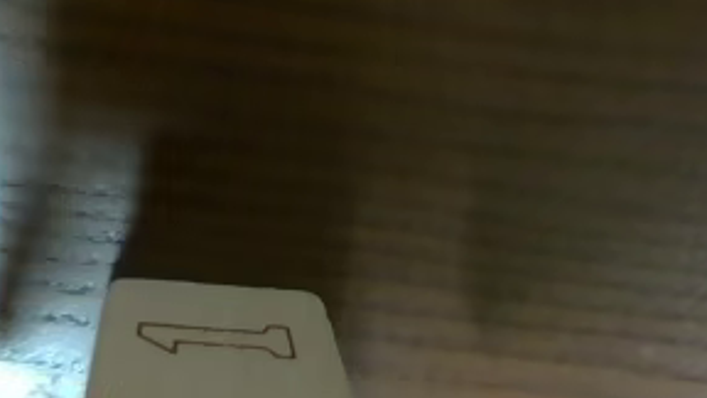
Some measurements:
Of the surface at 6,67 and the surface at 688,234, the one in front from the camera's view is the surface at 6,67.
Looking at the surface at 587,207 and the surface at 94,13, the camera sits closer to the surface at 94,13.
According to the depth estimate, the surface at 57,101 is 95 mm from the camera.
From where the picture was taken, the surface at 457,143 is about 108 mm away.
